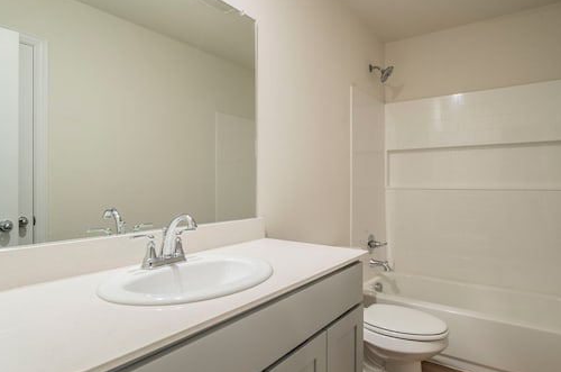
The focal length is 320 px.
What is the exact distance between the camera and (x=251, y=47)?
161 cm

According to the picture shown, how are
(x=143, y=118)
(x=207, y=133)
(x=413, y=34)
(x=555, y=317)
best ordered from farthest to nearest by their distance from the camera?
1. (x=413, y=34)
2. (x=555, y=317)
3. (x=207, y=133)
4. (x=143, y=118)

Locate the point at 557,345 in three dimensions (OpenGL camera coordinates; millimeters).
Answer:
(1507, -867, -1658)

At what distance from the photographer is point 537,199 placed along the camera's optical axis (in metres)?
2.28

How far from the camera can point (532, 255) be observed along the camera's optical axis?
2.28 metres

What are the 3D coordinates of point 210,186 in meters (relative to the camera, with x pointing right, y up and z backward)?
(-0.30, 0.00, -1.42)

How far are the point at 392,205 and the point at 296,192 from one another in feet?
4.58

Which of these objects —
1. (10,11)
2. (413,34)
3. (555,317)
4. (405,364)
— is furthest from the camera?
(413,34)

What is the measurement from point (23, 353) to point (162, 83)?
992 millimetres

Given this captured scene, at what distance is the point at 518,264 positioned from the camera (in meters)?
2.32

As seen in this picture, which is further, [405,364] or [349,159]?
[349,159]

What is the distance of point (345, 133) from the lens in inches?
92.5

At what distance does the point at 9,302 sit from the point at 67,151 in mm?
442

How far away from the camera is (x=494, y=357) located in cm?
184

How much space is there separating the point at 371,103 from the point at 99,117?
2198 millimetres

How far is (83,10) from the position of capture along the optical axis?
1048mm

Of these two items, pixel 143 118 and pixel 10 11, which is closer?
pixel 10 11

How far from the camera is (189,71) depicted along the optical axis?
4.47ft

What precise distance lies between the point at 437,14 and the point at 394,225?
175 cm

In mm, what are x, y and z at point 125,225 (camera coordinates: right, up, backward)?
(-528, -135, -1124)

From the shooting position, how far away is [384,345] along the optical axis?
1641 mm

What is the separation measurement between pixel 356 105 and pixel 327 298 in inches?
70.7

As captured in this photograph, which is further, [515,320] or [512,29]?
[512,29]
